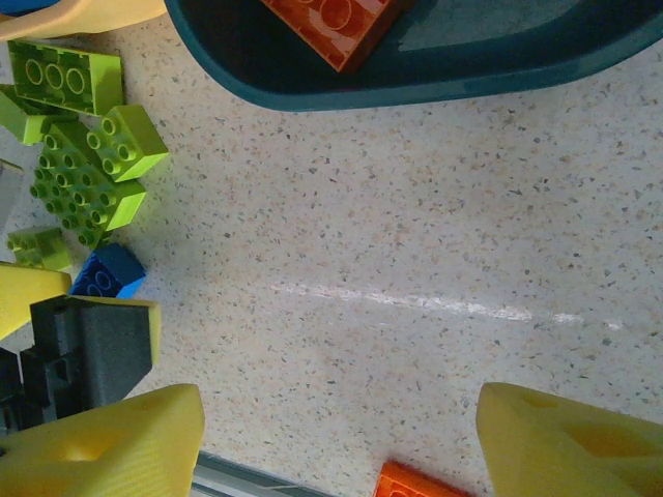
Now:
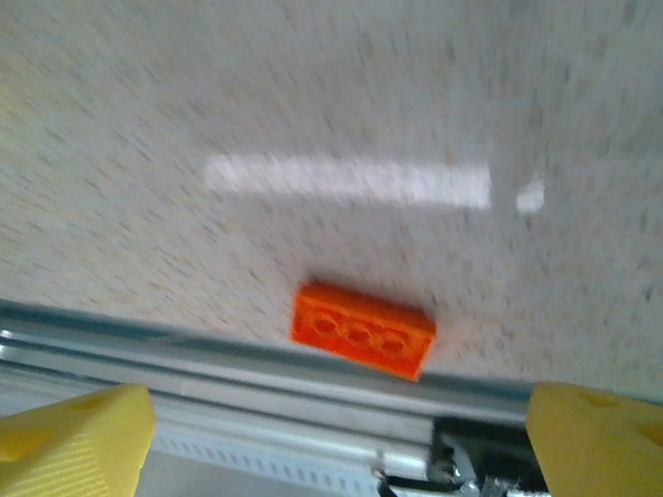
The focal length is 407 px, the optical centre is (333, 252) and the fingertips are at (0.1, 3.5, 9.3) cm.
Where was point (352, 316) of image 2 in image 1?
[421, 493]
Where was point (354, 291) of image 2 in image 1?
[423, 472]
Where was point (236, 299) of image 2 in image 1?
[330, 463]
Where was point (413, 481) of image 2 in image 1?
out of view
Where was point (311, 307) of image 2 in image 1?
[390, 481]
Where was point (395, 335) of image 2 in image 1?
out of view
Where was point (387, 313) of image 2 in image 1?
[448, 495]
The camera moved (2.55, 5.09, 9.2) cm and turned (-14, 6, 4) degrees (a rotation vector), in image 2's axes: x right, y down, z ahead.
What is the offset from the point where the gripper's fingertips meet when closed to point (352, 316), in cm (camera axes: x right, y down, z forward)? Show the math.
Match in image 1: (421, 493)
Lens distortion: too large to triangulate
Depth by eye ≈ 18.3 cm
Right of the camera = (x − centre x) × depth / focal length = (352 − 333) × 18.3 / 407 = 0.9 cm
Down from the camera = (y − centre y) × depth / focal length = (316 − 252) × 18.3 / 407 = 2.9 cm
From the fingertips = (right, down, depth) − fingertips = (0.9, 2.9, 18.3) − (0.1, 3.5, 9.3) = (0.8, -0.6, 9.0) cm
Would closing now pinch that exact spot? no
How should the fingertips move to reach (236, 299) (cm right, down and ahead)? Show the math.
Match in image 1: (330, 463)
Lens distortion: small
With the camera's turn undone = (330, 463) rotated by (14, -6, -4) degrees = (299, 351)
Disparity in x = 299 − 236 = 63 px
Pixels from centre = 299 − 333 = -34 px
Depth = (focal length × move right − pixels from centre × move ahead) / disparity = (407 × 2.55 − (-34) × 9.2) / 63 = (1037.85 − (-312.8)) / 63 = 1350.65 / 63 = 21.4 cm
Right of the camera = (x − centre x) × depth / focal length = (236 − 333) × 21.4 / 407 = -5.1 cm
Down from the camera = (y − centre y) × depth / focal length = (299 − 252) × 21.4 / 407 = 2.5 cm
From the fingertips = (right, down, depth) − fingertips = (-5.1, 2.5, 21.4) − (0.1, 3.5, 9.3) = (-5.2, -1.0, 12.1) cm
Would closing now pinch that exact spot? no
